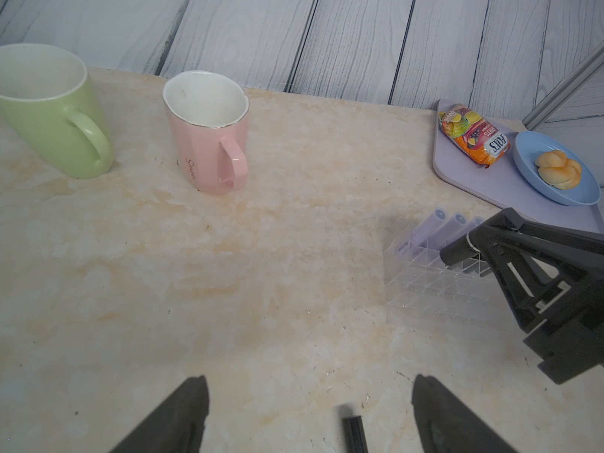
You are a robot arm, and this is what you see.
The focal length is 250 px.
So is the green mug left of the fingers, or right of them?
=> I'm going with left.
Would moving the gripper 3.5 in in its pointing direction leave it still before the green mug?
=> yep
